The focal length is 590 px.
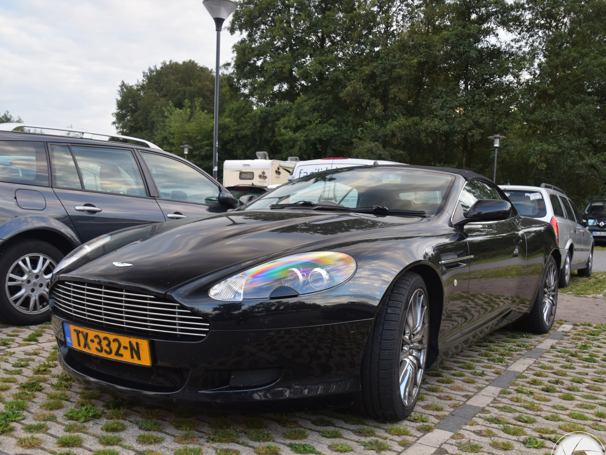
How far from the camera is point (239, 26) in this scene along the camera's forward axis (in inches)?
1406

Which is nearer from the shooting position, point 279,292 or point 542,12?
point 279,292

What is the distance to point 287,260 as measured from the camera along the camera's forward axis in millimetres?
2684

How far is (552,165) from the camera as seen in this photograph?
108 ft

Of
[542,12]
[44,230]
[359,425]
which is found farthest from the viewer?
[542,12]

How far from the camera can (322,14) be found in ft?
114

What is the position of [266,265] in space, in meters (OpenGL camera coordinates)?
(-0.16, -0.17, -2.65)

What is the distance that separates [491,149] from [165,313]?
3284 cm

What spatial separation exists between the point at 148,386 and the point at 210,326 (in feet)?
1.44

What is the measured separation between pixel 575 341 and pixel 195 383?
411 centimetres

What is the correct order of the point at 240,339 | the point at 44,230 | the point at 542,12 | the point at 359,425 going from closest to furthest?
the point at 240,339 < the point at 359,425 < the point at 44,230 < the point at 542,12

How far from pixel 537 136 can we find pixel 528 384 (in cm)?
3044

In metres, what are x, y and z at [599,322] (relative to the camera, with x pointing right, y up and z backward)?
(3.25, -1.05, -6.41)

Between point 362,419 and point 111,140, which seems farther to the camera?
point 111,140

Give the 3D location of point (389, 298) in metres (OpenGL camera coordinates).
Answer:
(0.43, -0.35, -2.88)

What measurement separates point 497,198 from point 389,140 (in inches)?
1045

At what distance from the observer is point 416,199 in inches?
152

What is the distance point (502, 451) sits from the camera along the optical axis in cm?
269

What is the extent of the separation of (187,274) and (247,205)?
5.65 ft

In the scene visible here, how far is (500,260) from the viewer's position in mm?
4298

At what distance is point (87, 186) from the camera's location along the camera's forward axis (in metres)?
5.35

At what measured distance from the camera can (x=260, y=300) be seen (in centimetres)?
251

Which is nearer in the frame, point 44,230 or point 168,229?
point 168,229
